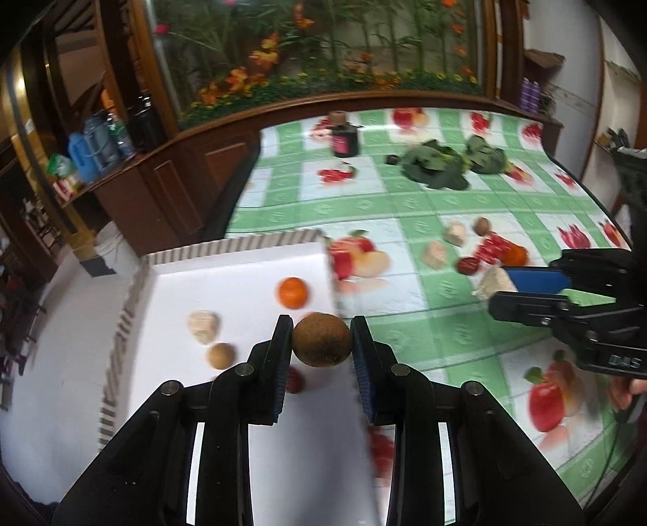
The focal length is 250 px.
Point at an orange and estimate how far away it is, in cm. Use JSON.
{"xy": [293, 291], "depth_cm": 22.9}
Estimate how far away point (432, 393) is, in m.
0.065
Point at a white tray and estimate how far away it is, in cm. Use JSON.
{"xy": [243, 268], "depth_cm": 27.9}
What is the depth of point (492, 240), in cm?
27.0
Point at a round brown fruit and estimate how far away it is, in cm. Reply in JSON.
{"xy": [321, 339], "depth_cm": 10.6}
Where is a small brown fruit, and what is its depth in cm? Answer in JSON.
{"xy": [219, 354], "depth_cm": 19.0}
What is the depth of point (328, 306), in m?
0.238
